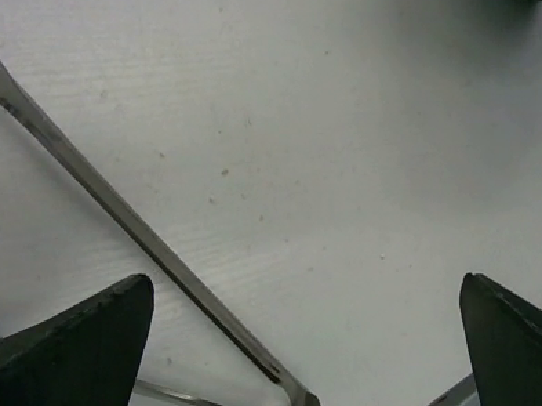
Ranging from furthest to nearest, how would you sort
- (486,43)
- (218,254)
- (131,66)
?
(486,43), (218,254), (131,66)

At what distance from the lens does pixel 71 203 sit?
232mm

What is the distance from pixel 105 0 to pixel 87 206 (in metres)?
0.088

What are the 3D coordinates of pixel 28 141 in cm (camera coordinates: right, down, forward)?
(-9.4, -2.4, 22.4)

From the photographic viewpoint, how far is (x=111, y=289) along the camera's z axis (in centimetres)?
13.5

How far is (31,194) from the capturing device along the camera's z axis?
224mm

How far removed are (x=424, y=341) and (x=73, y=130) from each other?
0.258 meters

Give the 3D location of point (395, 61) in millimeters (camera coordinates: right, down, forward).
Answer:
(81, -92, 341)

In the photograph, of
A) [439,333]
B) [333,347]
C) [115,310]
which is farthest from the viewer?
[439,333]

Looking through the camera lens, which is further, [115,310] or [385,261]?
[385,261]

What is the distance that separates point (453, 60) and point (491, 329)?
0.989ft

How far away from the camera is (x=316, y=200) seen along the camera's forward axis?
0.306 m

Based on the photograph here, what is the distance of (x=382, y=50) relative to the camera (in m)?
0.334

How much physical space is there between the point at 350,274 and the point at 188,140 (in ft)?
0.421

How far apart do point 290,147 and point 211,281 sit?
0.083 m

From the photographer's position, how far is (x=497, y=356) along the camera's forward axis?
0.371 ft

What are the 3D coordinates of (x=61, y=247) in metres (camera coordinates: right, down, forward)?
(-0.084, 0.018, 0.231)

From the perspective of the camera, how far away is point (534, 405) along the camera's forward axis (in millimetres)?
93

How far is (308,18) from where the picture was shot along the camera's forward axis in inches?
11.82

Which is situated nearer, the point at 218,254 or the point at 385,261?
the point at 218,254

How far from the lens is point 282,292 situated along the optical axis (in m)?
0.293

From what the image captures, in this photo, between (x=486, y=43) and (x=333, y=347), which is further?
(x=486, y=43)

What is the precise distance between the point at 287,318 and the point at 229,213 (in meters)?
0.068
